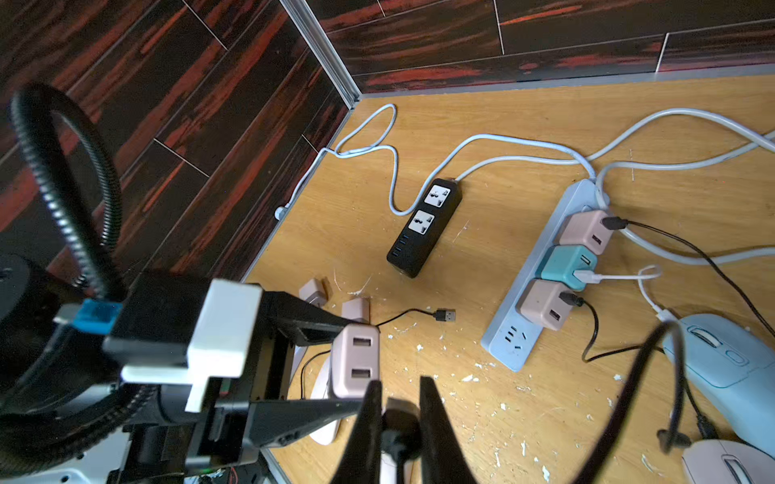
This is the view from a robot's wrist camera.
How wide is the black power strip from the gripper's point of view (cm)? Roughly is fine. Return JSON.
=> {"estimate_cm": 5}
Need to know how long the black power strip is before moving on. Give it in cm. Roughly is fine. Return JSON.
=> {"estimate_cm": 16}
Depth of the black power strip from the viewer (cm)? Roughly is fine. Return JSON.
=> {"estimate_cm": 42}
